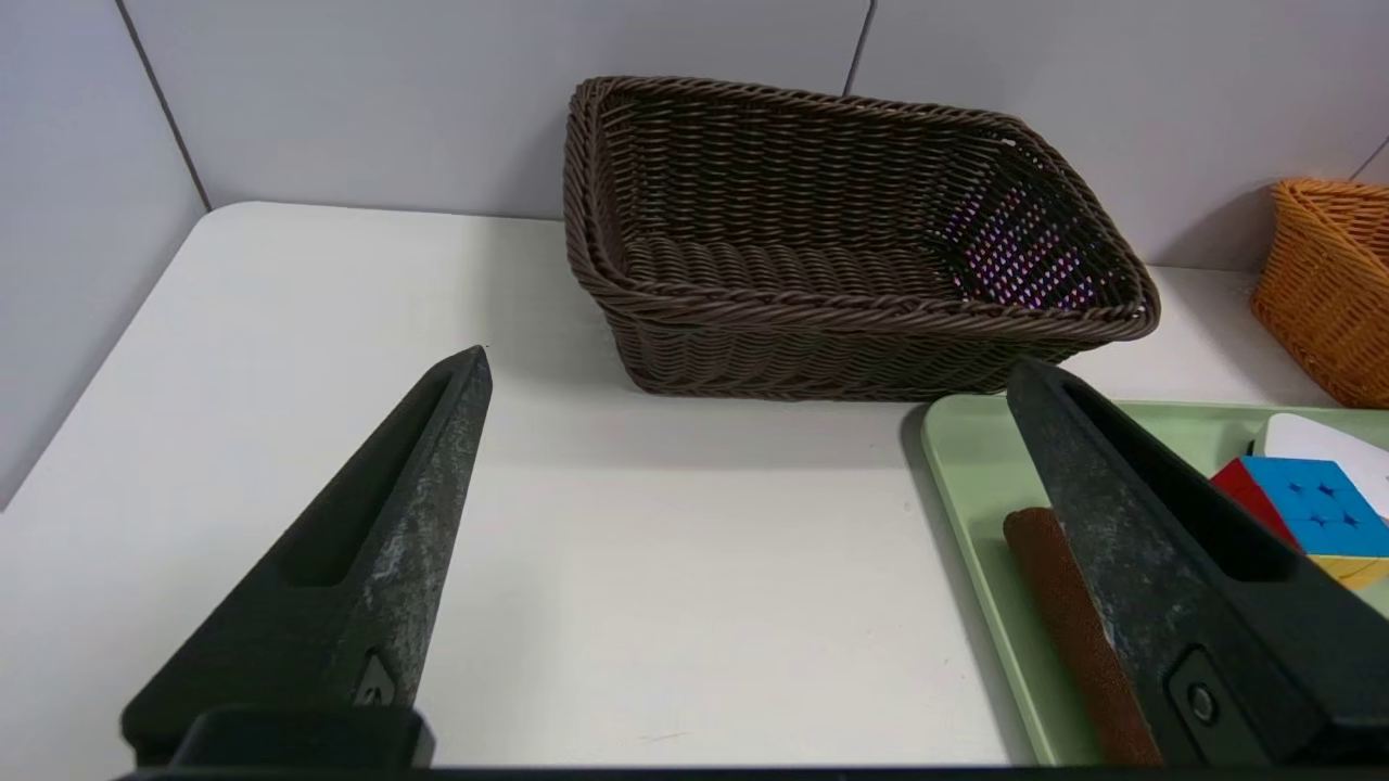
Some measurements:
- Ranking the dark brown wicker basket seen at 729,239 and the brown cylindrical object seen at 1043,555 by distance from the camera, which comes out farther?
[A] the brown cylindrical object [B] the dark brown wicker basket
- B
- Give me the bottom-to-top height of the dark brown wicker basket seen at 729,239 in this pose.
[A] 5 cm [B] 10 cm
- B
